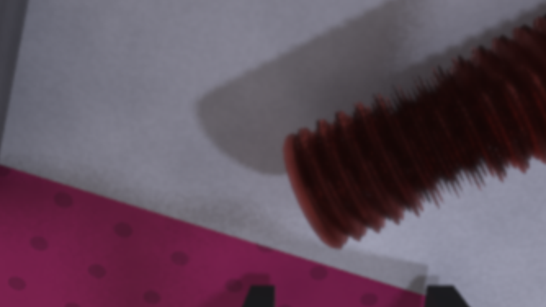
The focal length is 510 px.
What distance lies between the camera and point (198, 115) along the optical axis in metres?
0.075

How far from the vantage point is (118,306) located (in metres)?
0.095

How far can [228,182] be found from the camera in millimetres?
80

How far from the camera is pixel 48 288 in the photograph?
9.4cm

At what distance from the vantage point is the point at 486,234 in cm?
8.2
